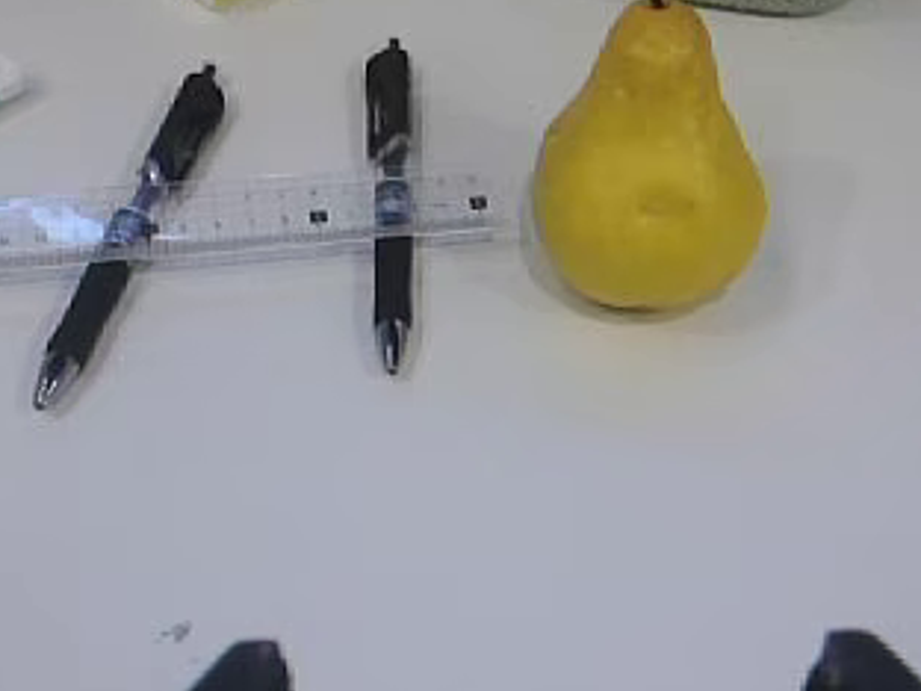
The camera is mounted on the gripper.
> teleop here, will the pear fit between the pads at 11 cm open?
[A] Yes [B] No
A
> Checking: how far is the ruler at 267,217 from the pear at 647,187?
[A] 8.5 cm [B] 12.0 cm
B
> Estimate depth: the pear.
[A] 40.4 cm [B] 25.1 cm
A
